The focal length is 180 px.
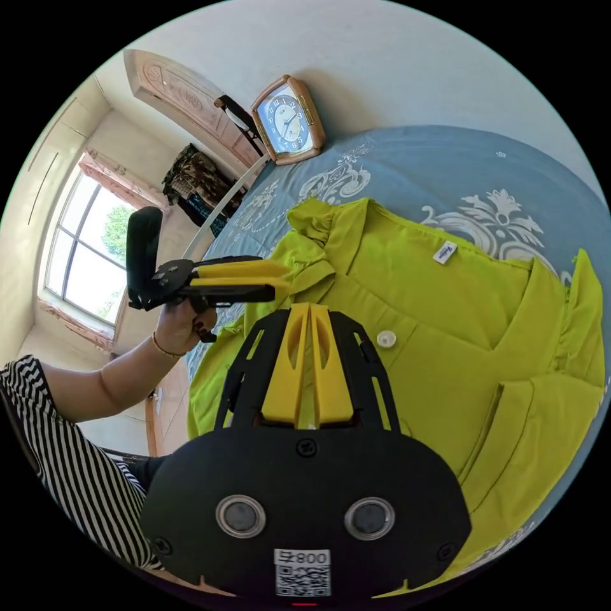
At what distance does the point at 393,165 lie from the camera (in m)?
0.25

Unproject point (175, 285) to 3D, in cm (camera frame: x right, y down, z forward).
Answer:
(-13.6, -2.6, 15.5)

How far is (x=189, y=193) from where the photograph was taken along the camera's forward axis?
1.37 metres

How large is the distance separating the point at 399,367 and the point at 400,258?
12.2 cm

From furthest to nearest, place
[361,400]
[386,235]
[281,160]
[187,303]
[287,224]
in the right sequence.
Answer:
[281,160] > [287,224] > [386,235] > [187,303] > [361,400]

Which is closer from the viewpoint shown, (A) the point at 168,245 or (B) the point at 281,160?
(B) the point at 281,160

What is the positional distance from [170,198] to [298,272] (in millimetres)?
2132

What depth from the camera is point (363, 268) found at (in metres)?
0.21

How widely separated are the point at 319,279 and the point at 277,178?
0.61 metres

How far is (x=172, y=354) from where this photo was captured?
0.677ft

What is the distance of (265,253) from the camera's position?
15.09 inches

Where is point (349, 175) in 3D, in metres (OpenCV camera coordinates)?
(0.093, -0.297, 0.320)

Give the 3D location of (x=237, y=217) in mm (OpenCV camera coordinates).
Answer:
(-295, -392, 663)

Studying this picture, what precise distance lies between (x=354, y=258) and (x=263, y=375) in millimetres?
202

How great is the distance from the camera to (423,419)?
0.12 meters

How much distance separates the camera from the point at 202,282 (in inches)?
6.32

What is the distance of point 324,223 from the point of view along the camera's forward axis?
0.25 metres

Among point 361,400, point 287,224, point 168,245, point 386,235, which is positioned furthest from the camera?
point 168,245

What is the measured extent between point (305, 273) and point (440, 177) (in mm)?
266

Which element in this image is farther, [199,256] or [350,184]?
[199,256]

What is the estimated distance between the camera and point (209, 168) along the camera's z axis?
1.26m

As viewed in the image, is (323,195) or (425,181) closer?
(425,181)

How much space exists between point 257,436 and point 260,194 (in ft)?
2.57
